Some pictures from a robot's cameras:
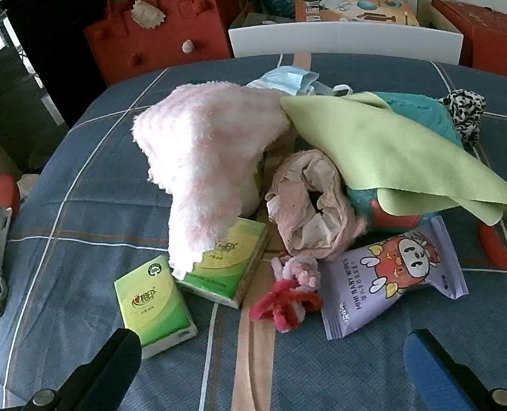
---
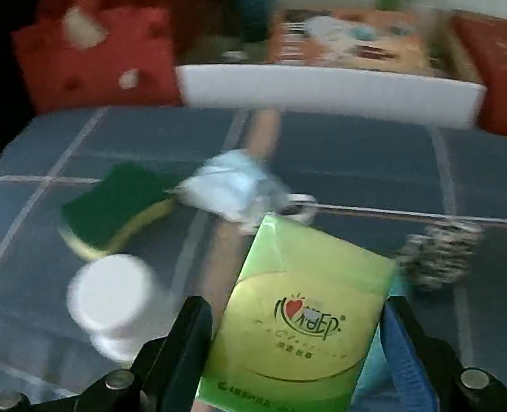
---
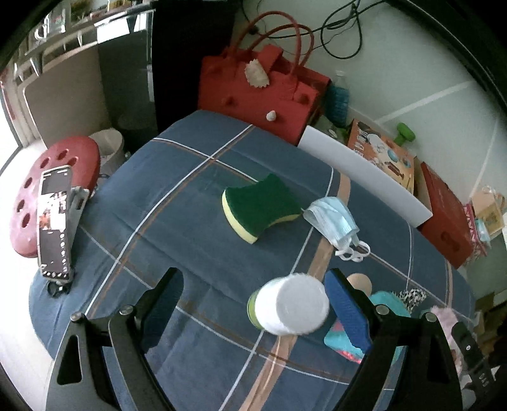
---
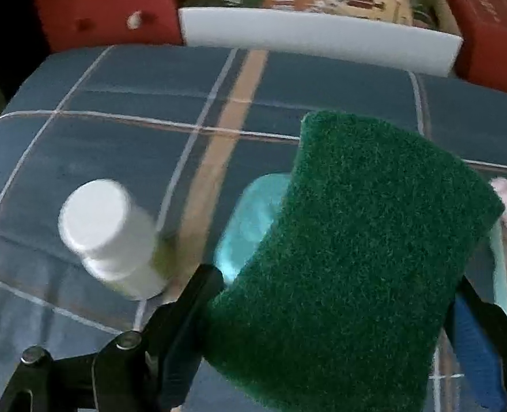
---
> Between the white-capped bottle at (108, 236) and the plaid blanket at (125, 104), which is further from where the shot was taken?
The plaid blanket sits farther back.
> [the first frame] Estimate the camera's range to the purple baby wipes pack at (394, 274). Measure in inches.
The camera is 7 inches from the purple baby wipes pack at (394, 274).
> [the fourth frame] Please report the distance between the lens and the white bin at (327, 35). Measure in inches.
Close to 17 inches.
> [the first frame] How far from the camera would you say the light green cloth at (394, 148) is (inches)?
The depth is 6 inches.
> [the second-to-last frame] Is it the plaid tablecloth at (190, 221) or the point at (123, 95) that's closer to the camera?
Should be the plaid tablecloth at (190, 221).
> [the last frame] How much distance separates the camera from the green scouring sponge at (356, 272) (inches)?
Estimated at 4 inches.
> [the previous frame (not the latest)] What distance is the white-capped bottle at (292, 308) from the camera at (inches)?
The depth is 5 inches.
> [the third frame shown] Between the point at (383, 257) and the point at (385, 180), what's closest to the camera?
Pretty sure it's the point at (383, 257).
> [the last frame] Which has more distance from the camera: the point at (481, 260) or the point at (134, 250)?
That would be the point at (481, 260).
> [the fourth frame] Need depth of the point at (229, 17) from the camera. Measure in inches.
17 inches, roughly.
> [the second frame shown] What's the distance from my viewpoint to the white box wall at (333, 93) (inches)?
Roughly 19 inches.
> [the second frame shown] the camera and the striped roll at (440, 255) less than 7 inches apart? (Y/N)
N.
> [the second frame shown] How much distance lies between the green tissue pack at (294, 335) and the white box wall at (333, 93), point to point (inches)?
Looks like 17 inches.
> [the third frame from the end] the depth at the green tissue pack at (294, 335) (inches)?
4 inches or so.
